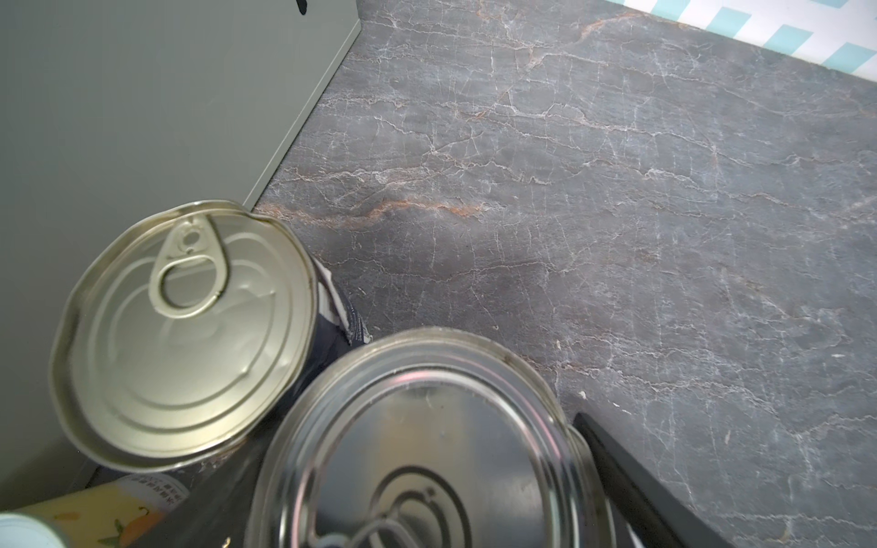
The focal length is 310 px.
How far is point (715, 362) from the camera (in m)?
0.196
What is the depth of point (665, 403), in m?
0.187
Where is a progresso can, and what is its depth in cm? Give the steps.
Pixel: (208, 316)
Opposite edges: (113, 243), (254, 426)
Size in pixels = √((254 - 113)² + (426 - 243)²) = 231 px
Physical size ≈ 7.1 cm
Distance = focal length × physical size / size in pixels = 310 × 7.1 / 231 = 9.5 cm
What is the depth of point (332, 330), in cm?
10.6
